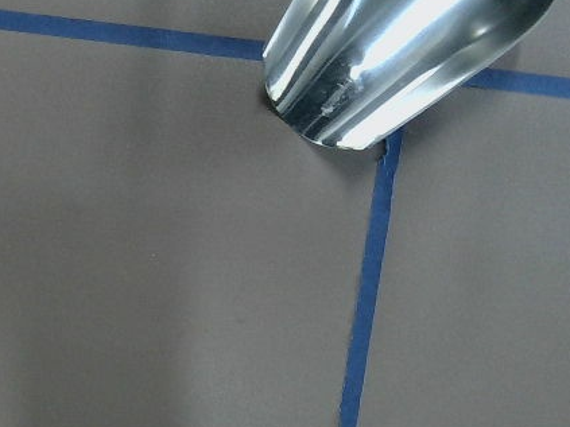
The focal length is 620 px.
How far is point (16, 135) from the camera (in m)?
0.328
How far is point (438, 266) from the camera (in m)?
0.318
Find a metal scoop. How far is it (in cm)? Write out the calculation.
Pixel: (408, 4)
Opposite edges: (274, 33), (523, 33)
Span in the image = 523 − 274 = 249 px
True span ≈ 11.1 cm
Distance = focal length × true span / span in the image = 620 × 11.1 / 249 = 27.6 cm
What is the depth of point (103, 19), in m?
0.321
